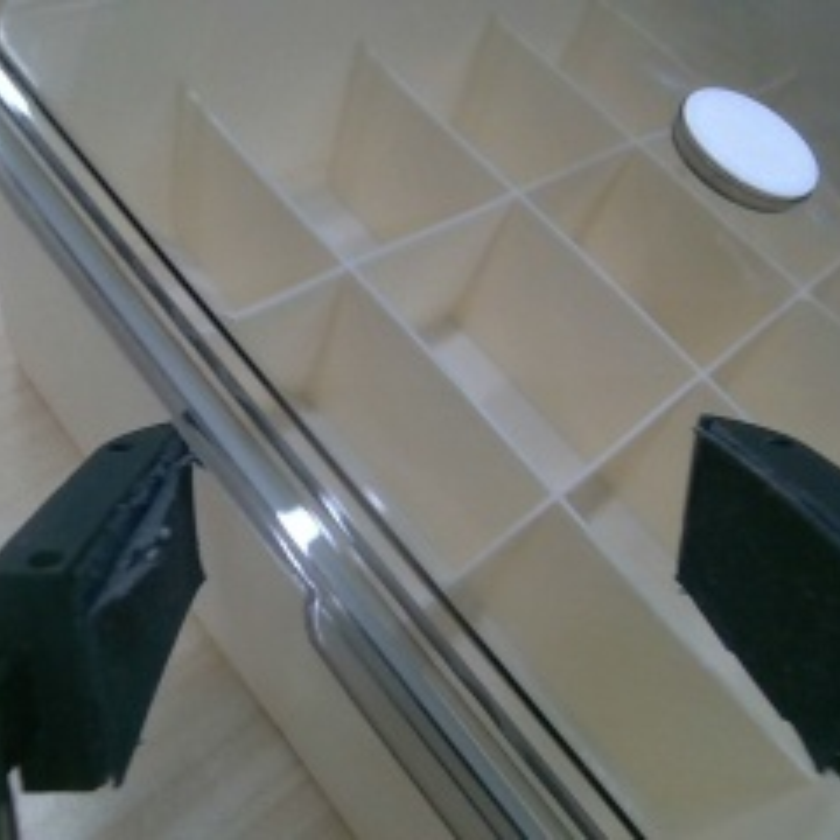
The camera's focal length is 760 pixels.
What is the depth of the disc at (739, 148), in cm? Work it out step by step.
Actual size ≈ 3.5 cm
Endpoints: (675, 116), (813, 185)
Size in the image = √((813 - 675)² + (185 - 116)²) = 154 px
Depth = focal length · actual size / size in the image = 760 · 3.5 / 154 = 17.3 cm
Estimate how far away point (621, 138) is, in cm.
22.3
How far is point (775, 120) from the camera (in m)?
0.18
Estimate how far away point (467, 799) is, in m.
0.08
